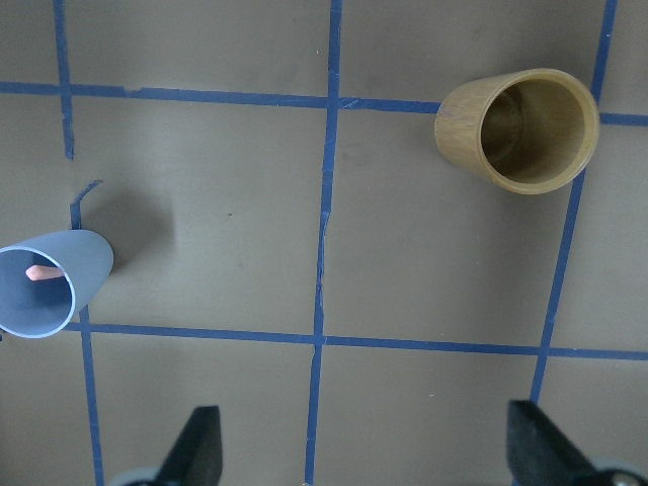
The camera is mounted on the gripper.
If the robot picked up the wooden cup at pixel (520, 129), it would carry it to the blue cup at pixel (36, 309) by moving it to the left in the frame.
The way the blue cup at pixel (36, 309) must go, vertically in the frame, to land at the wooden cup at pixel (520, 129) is up.
